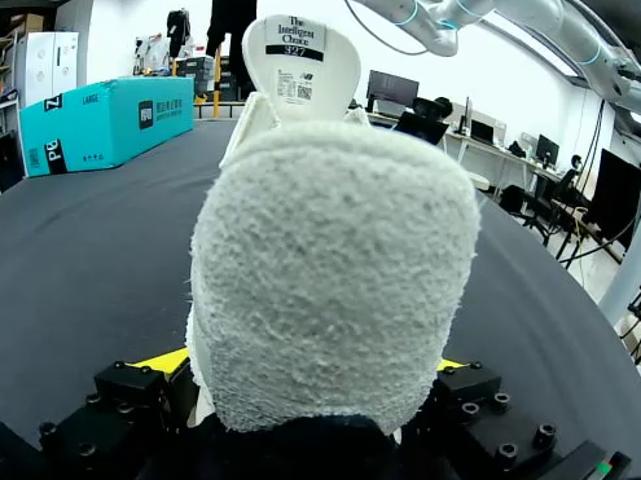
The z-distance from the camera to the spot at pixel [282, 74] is 13.1 cm.
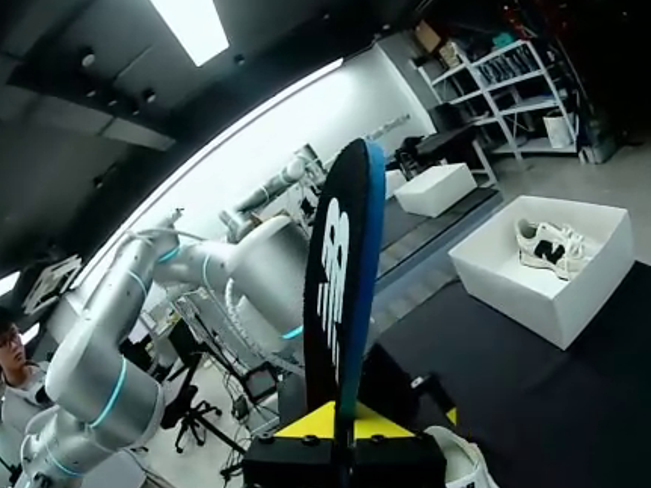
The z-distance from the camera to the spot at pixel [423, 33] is 383.0 cm.
